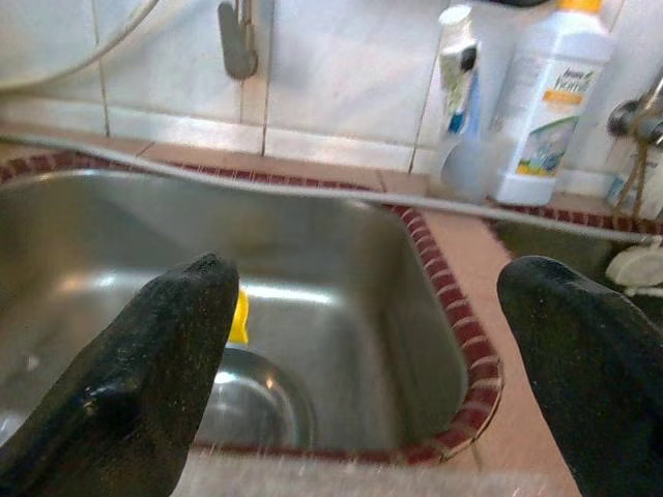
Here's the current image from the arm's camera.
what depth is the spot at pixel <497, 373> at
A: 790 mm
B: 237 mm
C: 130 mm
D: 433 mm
B
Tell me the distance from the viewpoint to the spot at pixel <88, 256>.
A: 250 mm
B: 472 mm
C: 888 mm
B
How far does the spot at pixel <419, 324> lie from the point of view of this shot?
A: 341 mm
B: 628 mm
A
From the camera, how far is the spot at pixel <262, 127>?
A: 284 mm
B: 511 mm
B
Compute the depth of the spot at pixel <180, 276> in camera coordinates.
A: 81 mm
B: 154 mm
A
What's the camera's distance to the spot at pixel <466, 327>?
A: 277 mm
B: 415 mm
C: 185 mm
A
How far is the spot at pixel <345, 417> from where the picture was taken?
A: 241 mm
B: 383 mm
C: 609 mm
B
